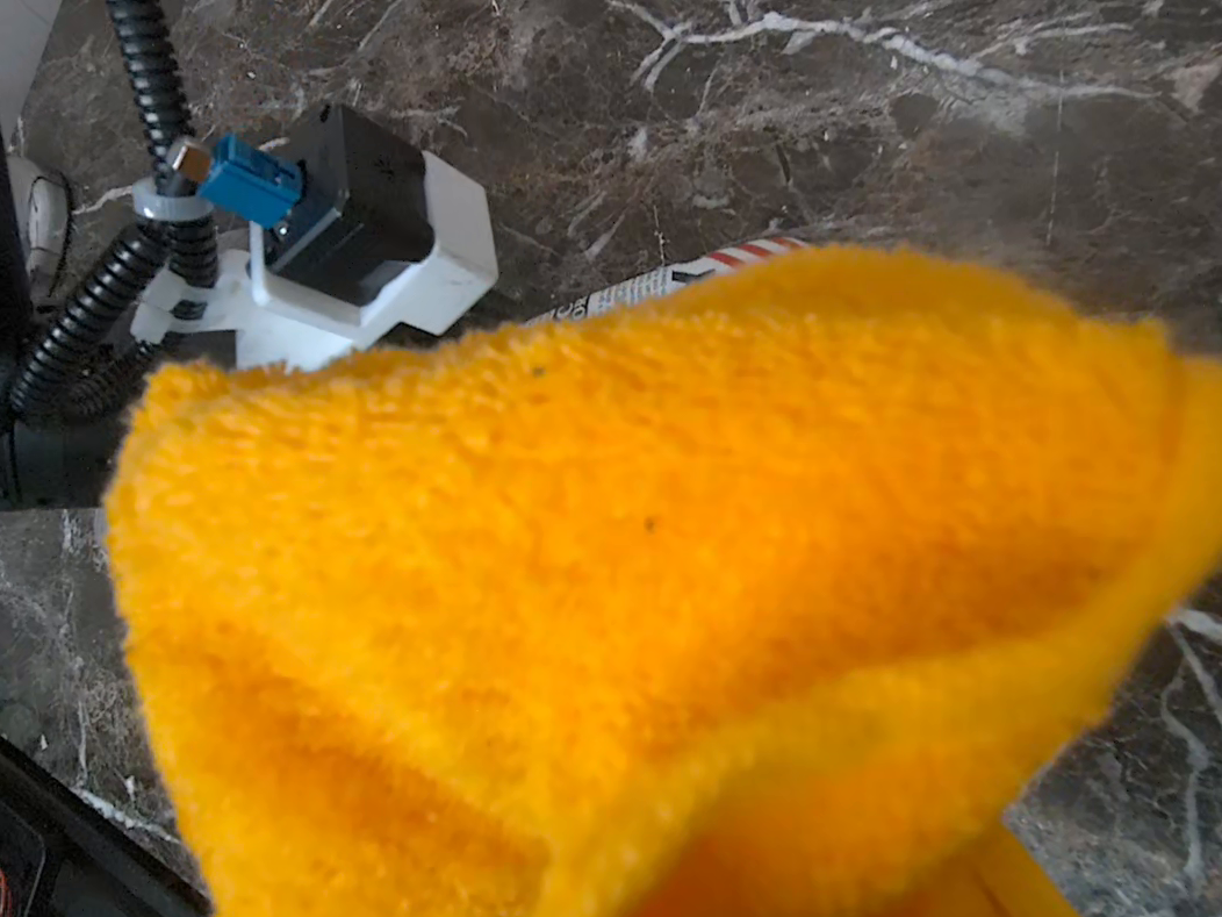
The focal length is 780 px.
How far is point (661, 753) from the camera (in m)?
0.07
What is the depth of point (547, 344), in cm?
6.9
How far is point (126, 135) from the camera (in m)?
0.53
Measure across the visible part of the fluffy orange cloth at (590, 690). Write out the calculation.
Real span ≈ 10.0 cm
Opposite edges: (142, 690), (1113, 690)
Apparent span = 1113 - 142 = 971 px
